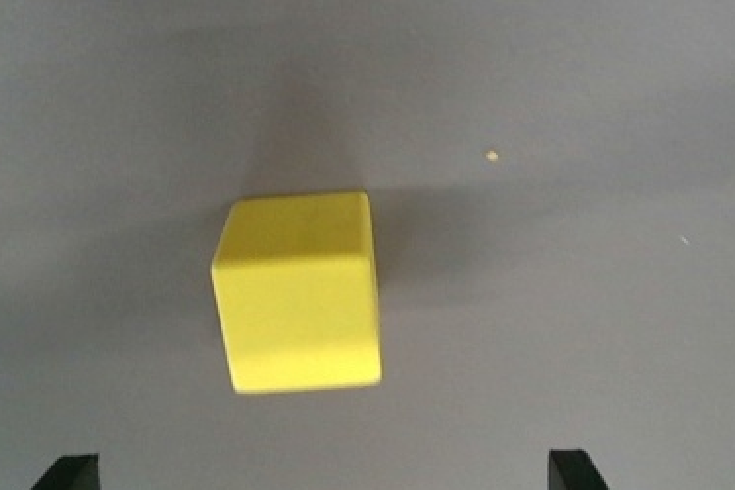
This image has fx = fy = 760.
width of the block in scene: 2.1 in
